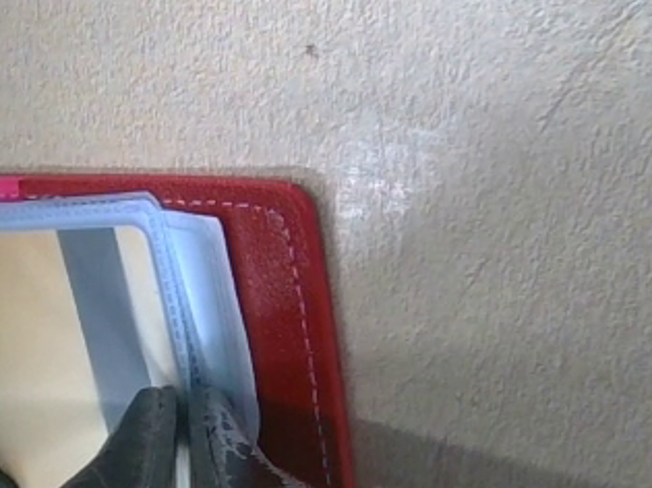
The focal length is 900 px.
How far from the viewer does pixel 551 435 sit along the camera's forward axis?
12.4 cm

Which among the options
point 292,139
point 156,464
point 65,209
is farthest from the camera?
point 65,209

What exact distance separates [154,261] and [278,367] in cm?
2.6

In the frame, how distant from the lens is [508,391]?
0.410 feet

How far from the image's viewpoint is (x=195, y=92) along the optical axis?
0.132 meters

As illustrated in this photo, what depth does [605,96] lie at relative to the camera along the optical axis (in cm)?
10.5

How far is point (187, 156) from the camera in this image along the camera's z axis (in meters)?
0.137

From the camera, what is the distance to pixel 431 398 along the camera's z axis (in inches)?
5.17

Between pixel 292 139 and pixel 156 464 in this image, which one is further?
pixel 292 139

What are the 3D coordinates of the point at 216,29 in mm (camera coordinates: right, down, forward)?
(-16, -30, 126)

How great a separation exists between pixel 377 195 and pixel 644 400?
42 millimetres

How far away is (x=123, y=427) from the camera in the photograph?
0.382 ft

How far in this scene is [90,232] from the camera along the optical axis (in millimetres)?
144

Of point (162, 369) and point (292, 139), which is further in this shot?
point (162, 369)

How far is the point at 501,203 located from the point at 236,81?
0.040 m

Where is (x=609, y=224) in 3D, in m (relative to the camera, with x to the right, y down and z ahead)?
(0.032, -0.002, 0.110)

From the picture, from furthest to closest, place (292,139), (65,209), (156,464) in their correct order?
(65,209)
(292,139)
(156,464)

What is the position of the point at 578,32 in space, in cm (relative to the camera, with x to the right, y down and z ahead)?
(2.7, -2.3, 10.4)

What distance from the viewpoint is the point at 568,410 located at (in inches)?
4.80

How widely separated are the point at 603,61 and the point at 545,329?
3.5 cm

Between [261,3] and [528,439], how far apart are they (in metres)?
0.069

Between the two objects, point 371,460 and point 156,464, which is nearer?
point 156,464

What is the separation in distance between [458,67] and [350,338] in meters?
0.044
